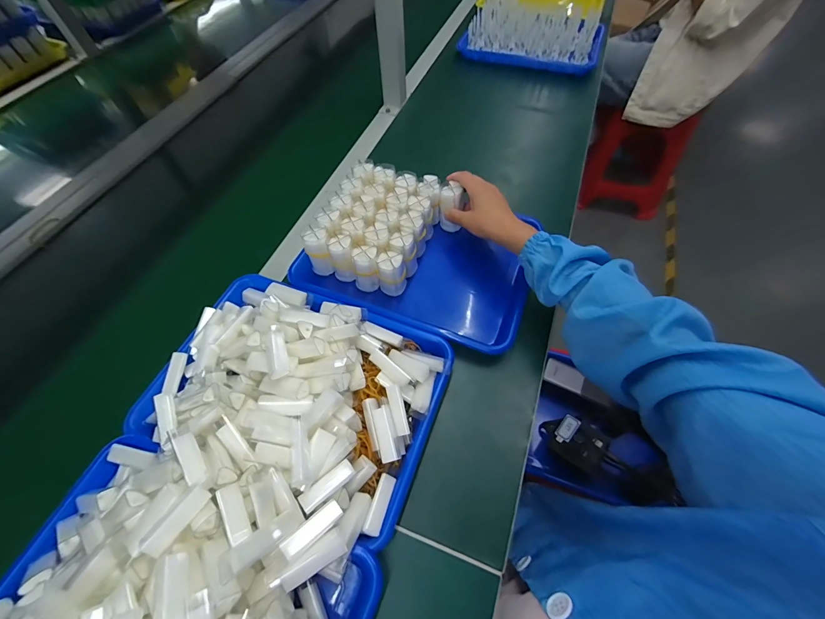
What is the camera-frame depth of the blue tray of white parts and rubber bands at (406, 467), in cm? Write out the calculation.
Edges: (156, 374), (409, 494)
True size across the view ≈ 31.9 cm
Apparent size = sqrt((409 - 156)^2 + (494 - 374)^2) = 280 px
Focal length ≈ 350 px
Depth = focal length * true size / apparent size = 350 * 31.9 / 280 = 39.9 cm
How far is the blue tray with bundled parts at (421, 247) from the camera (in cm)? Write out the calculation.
Edges: (309, 226), (525, 302)
True size across the view ≈ 34.2 cm
Apparent size = sqrt((525 - 309)^2 + (302 - 226)^2) = 229 px
Depth = focal length * true size / apparent size = 350 * 34.2 / 229 = 52.3 cm
